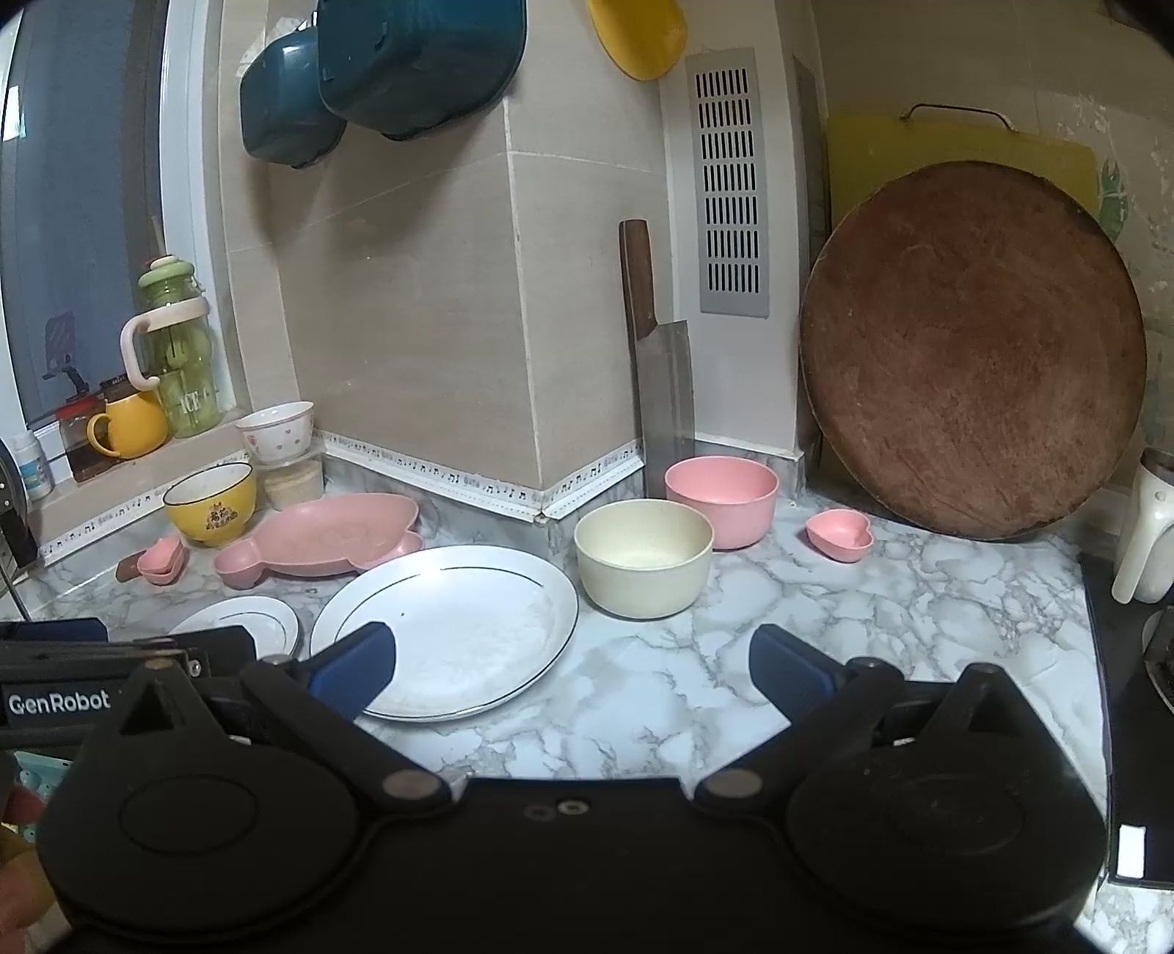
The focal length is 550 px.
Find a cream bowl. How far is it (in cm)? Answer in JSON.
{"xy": [646, 534], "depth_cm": 48.7}
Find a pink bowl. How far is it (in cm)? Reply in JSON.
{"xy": [698, 478], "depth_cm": 56.5}
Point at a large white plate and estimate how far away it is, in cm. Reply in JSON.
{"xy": [478, 621], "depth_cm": 43.0}
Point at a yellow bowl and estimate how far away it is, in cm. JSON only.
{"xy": [210, 505], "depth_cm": 53.8}
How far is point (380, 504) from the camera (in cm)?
60.0
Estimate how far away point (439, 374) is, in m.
0.505
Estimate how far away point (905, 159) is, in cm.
42.7
